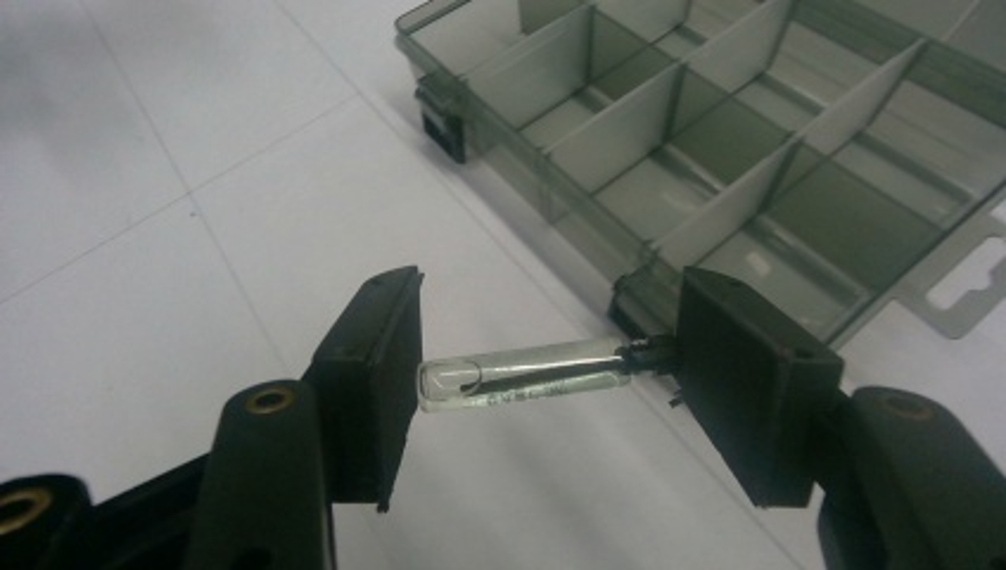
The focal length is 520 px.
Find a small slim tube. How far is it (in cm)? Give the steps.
Pixel: (480, 381)
Edges: (417, 388), (625, 362)
Span in the image = √((625 − 417)² + (388 − 362)²) = 210 px
True span ≈ 3.4 cm
Depth = focal length × true span / span in the image = 520 × 3.4 / 210 = 8.4 cm
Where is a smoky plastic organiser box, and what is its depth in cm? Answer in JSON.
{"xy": [760, 141], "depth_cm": 17.3}
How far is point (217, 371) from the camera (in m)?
0.192
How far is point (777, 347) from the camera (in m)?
0.067
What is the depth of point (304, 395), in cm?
6.5
